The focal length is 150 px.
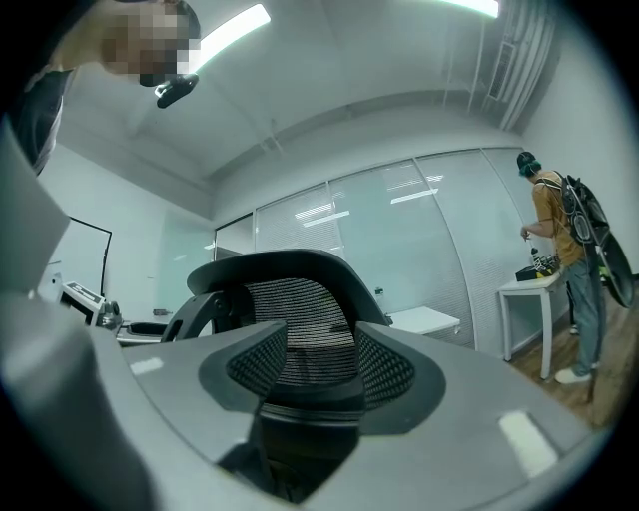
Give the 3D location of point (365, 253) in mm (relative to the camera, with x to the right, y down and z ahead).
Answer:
(440, 11, 1411)

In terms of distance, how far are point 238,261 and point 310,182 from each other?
1879 millimetres

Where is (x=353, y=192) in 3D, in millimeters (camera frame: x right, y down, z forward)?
(375, -662, 1584)

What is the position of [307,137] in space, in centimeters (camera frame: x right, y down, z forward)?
(-20.2, -179.1, 202.0)

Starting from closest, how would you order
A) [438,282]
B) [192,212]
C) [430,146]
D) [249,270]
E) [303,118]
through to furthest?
[249,270] → [438,282] → [430,146] → [303,118] → [192,212]

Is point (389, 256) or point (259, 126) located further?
point (259, 126)

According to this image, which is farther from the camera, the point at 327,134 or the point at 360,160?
the point at 327,134

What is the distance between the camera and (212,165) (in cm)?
210.1

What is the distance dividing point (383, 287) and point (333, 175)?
138.4cm

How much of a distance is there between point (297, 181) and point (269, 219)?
2.041 feet

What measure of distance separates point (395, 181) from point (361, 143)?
29.37 inches

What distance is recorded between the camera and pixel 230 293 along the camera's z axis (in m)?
0.143

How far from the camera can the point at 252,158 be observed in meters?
2.332

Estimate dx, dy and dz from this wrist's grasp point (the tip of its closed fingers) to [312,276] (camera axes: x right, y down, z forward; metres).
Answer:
(-0.001, -0.029, 0.037)

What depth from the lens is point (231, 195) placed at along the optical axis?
2296 mm

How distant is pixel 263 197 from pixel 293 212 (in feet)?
1.975

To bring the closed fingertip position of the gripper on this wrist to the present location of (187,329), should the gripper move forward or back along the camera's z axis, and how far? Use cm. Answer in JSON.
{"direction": "back", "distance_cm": 1.8}

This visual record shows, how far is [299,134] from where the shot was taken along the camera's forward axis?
2.098 metres

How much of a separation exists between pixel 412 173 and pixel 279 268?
187.1 cm

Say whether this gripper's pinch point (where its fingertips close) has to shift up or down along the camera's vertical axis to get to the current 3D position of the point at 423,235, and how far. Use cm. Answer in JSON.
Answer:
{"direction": "up", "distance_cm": 21.2}

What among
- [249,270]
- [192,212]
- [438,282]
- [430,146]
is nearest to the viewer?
[249,270]

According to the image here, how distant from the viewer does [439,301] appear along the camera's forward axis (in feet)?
3.609

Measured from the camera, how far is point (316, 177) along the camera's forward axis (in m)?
1.784

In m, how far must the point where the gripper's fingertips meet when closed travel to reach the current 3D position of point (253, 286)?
0.084

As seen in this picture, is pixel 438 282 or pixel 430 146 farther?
pixel 430 146

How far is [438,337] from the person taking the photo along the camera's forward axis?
3.292 ft

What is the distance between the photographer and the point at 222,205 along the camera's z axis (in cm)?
232.5
